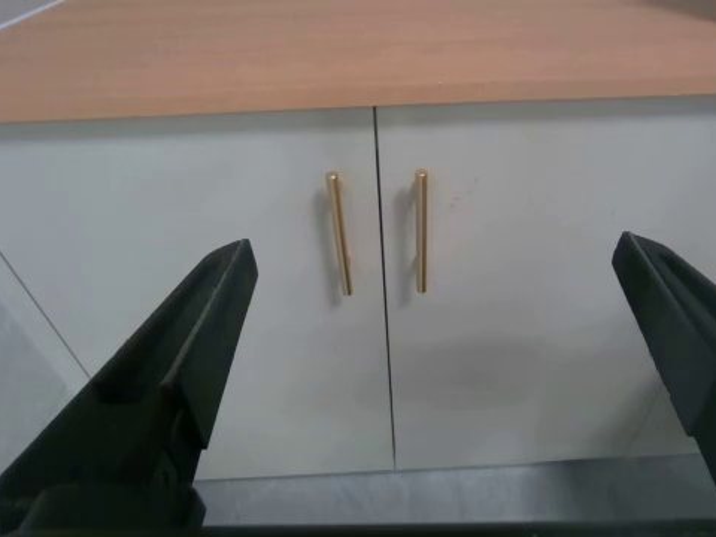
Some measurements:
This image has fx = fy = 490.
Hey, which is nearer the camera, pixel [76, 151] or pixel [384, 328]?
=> pixel [76, 151]
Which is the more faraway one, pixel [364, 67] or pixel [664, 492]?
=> pixel [664, 492]
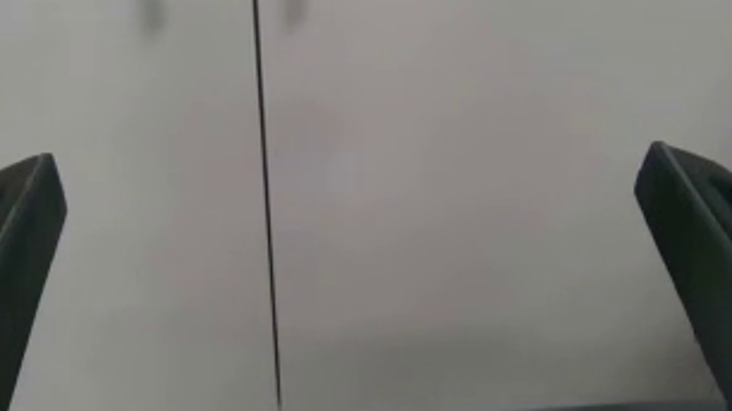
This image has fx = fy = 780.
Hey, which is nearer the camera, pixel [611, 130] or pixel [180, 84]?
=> pixel [180, 84]
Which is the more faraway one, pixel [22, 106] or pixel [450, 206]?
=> pixel [450, 206]
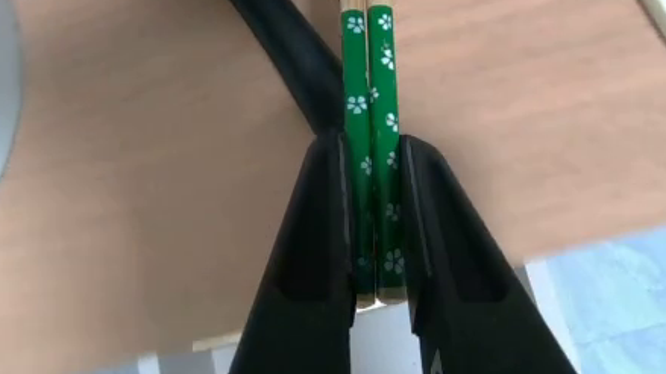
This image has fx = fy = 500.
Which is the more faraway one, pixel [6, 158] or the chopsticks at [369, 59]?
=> pixel [6, 158]
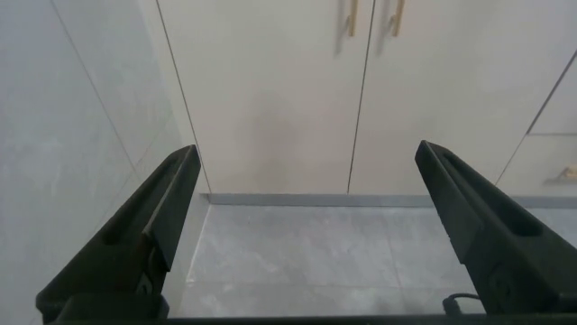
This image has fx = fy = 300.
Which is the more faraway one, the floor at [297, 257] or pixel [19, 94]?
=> the floor at [297, 257]
